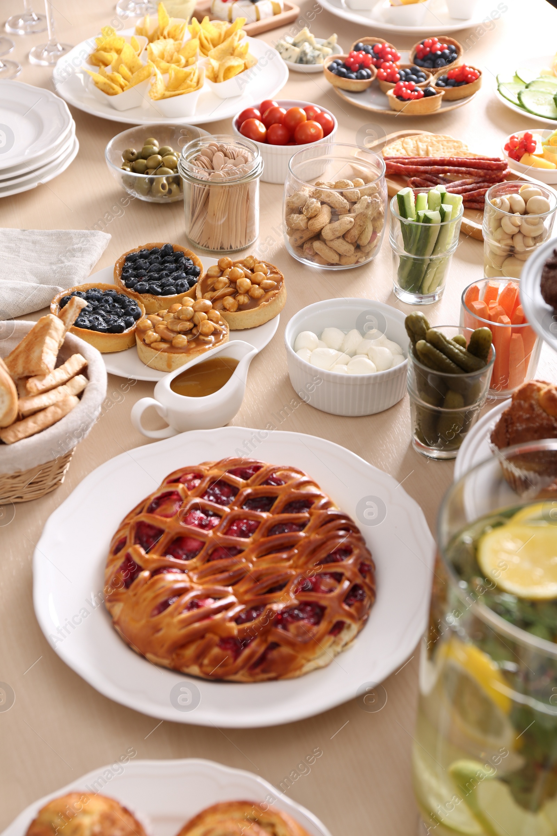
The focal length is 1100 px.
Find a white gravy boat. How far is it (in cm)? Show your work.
Location: (203, 406)
Endpoints: (139, 431), (256, 353)
Span in pixels = √((256 - 139)² + (431 - 353)²) = 141 px
Real span ≈ 12.2 cm
Distance = focal length · real span / span in pixels = 1100 · 12.2 / 141 = 95.2 cm
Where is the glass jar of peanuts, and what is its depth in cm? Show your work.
Location: (335, 207)
Endpoints: (330, 268), (338, 143)
Span in pixels = √((338 - 330)² + (268 - 143)²) = 125 px
Real span ≈ 13.1 cm
Distance = focal length · real span / span in pixels = 1100 · 13.1 / 125 = 115.3 cm
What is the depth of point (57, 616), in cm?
80.9
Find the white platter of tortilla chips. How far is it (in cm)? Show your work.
Location: (170, 74)
Endpoints: (53, 78), (286, 69)
Span in pixels = √((286 - 53)² + (78 - 69)²) = 233 px
Real span ≈ 29.1 cm
Distance = focal length · real span / span in pixels = 1100 · 29.1 / 233 = 137.4 cm
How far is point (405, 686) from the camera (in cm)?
79.3
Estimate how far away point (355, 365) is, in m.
0.984
